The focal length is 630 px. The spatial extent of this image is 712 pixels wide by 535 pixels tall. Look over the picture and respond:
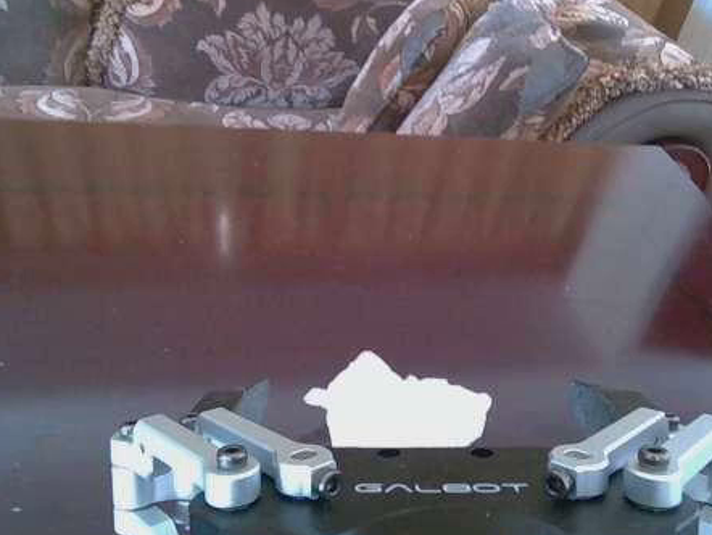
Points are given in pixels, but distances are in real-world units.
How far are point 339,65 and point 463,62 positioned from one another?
1.317 feet

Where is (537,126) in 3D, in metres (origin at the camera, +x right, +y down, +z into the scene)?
(0.235, -0.183, 0.797)

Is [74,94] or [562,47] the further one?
[74,94]

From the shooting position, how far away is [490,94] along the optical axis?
2.661 feet

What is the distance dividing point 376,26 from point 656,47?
0.556m

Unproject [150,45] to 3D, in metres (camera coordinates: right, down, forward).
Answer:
(-0.383, -0.417, 1.186)

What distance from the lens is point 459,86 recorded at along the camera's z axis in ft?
2.895

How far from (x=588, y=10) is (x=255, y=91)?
634 millimetres

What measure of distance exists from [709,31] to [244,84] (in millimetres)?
1370

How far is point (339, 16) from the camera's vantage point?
3.985 feet

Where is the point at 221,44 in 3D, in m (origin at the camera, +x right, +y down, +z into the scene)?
(-0.254, -0.425, 1.197)

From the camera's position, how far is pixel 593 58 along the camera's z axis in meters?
0.843

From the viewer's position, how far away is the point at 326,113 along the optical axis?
128.6cm

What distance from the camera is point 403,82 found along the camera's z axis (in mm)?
978

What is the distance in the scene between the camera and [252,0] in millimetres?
1183

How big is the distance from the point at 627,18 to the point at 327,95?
587mm

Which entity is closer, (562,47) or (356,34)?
(562,47)

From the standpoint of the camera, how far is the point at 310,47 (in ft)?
4.032

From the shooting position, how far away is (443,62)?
0.961m

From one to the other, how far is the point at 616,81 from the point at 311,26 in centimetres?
63.8
